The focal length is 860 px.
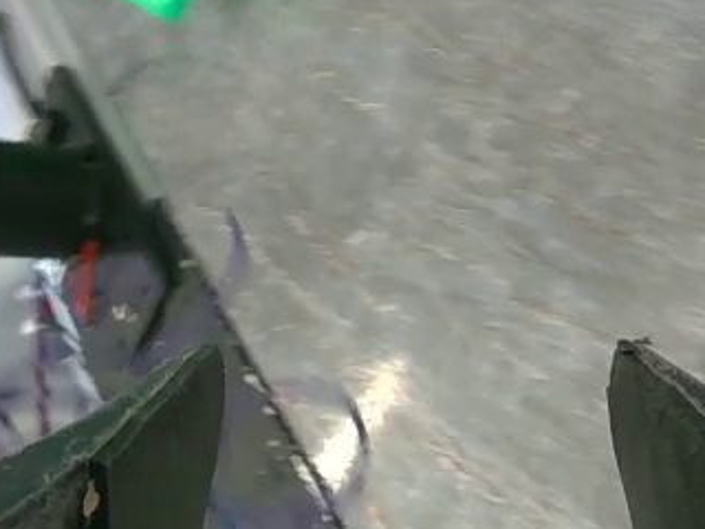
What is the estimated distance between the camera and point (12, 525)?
0.262 feet

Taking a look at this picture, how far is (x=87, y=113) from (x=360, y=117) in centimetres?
24.1

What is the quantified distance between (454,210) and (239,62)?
0.157 meters

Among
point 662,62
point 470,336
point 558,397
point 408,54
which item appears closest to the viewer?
point 662,62

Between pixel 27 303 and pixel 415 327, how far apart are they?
1.171 ft

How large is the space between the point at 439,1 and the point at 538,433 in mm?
153

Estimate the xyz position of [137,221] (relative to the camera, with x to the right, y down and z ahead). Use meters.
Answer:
(-0.110, -0.022, 0.454)

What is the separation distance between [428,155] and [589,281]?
0.081 meters

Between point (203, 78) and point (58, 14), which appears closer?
point (203, 78)

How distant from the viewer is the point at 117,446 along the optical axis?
0.105 m

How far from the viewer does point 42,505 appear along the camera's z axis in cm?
8.6

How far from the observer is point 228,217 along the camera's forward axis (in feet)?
1.323

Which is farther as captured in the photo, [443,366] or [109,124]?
[109,124]

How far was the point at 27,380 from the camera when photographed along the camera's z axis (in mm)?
574

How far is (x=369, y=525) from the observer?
12.69 inches

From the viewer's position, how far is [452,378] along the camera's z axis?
0.958 feet

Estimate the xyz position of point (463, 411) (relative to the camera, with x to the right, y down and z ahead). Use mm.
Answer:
(38, 49, 288)

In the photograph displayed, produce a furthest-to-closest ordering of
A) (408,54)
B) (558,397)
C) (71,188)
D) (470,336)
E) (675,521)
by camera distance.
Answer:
1. (71,188)
2. (408,54)
3. (470,336)
4. (558,397)
5. (675,521)

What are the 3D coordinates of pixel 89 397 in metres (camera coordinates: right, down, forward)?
(-0.148, 0.075, 0.501)

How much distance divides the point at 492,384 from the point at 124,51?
316 mm

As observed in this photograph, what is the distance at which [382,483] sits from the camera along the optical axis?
31.7 cm

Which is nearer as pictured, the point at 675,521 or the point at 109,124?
the point at 675,521

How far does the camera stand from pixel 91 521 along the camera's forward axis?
0.096 metres
